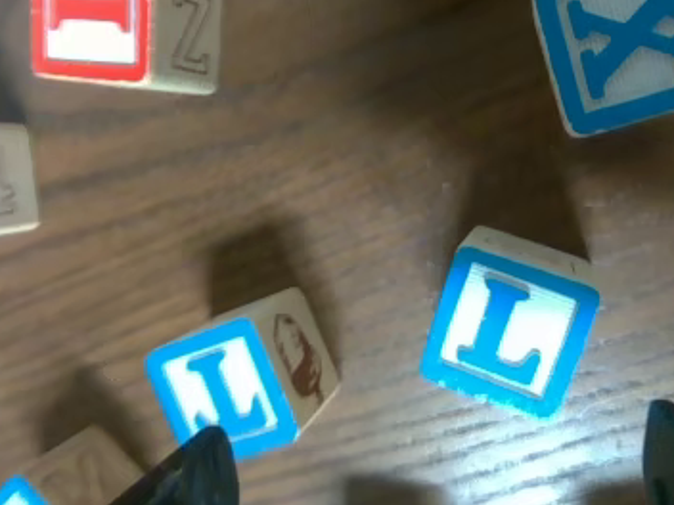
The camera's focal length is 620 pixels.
The surface at (161,251) sits 18.1 centimetres from the camera.
Measured from the camera, the surface at (429,395) is 16.2 centimetres away.
Of the surface at (548,305) and the surface at (290,159), the lower depth value goes to the surface at (548,305).
From the look of it, the surface at (437,393) is 16.1 centimetres from the camera.
The image puts the surface at (519,79) at a depth of 14.2 centimetres.
Seen from the camera, the surface at (370,331) lies at a depth of 16.4 centimetres.
